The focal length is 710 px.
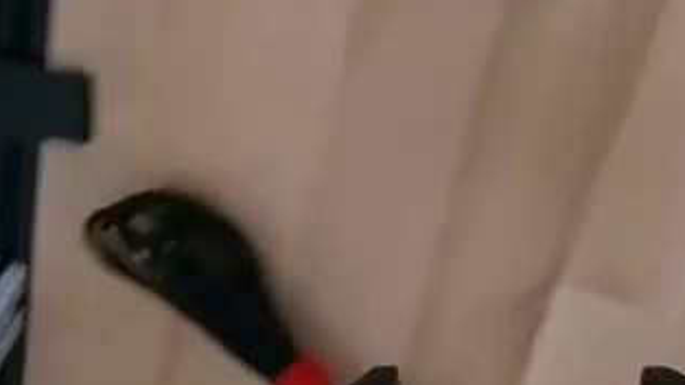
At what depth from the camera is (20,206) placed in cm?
29.8

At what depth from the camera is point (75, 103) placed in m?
0.278

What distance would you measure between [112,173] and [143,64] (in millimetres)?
43

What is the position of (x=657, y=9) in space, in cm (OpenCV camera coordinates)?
(9.9, -5.8, 21.7)

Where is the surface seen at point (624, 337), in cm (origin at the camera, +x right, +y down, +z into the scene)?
(10.1, 5.2, 23.9)

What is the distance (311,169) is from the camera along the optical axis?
0.855ft

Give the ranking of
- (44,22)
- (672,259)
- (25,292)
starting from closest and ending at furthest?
(672,259) < (44,22) < (25,292)

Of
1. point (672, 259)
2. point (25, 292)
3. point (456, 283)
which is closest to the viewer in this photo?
point (672, 259)

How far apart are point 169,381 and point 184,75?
0.122 meters

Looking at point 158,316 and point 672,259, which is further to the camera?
point 158,316

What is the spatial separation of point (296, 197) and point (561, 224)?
0.314 ft

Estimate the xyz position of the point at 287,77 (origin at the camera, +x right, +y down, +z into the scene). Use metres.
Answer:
(-0.017, -0.039, 0.256)

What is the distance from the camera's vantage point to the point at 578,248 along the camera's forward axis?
9.37 inches

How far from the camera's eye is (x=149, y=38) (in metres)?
0.268

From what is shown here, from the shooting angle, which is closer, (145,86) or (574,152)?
(574,152)

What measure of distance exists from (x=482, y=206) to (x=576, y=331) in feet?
0.188

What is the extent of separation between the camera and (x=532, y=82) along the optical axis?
0.232 meters

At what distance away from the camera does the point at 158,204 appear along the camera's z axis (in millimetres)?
268

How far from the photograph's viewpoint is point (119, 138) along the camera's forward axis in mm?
280

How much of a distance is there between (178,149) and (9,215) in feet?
0.256

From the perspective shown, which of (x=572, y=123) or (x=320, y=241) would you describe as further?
(x=320, y=241)

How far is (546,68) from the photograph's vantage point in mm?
230
